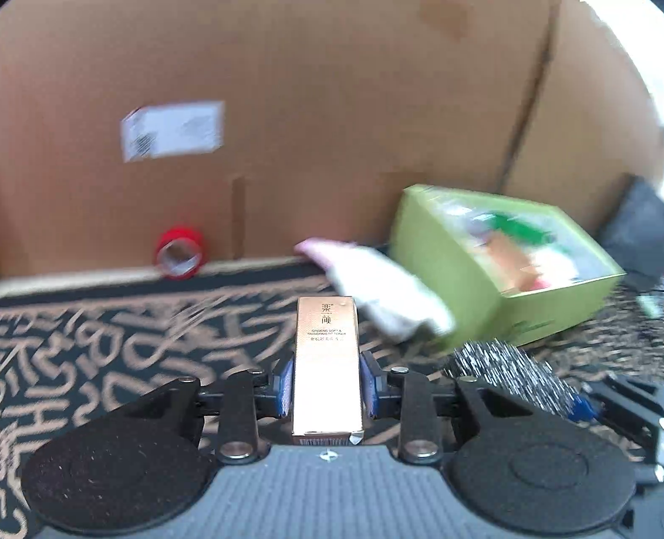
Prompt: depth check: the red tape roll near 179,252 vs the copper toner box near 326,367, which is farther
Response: The red tape roll is further.

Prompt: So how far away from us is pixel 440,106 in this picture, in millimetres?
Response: Around 279 millimetres.

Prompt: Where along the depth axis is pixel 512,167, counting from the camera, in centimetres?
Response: The depth is 35.3 centimetres.

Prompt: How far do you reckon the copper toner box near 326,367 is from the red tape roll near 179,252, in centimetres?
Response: Roughly 20.4 centimetres.

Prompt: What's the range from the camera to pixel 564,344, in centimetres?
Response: About 27.6 centimetres.

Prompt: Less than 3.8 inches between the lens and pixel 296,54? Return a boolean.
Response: False

